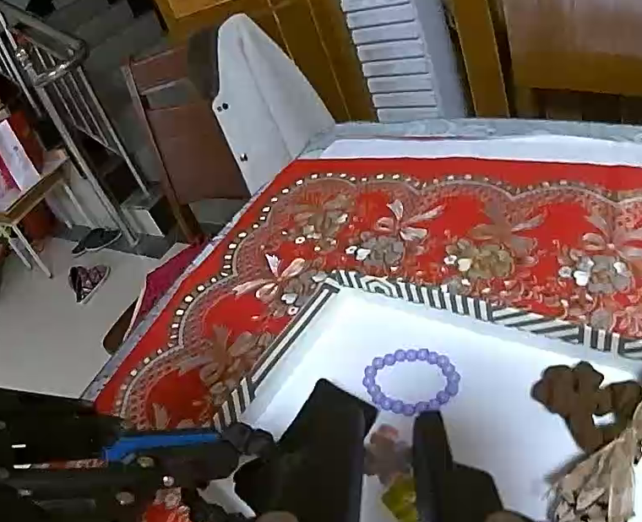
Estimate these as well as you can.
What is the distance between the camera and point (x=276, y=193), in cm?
I'd say 67.5 centimeters.
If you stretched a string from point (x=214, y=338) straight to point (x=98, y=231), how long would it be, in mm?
About 2505 millimeters apart.
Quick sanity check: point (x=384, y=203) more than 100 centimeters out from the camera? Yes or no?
no
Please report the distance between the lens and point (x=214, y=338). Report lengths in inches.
Its depth is about 19.7 inches.
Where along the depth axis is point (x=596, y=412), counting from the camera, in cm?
It's about 28.9 centimeters away.
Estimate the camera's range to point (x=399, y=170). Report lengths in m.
0.614 meters, roughly.
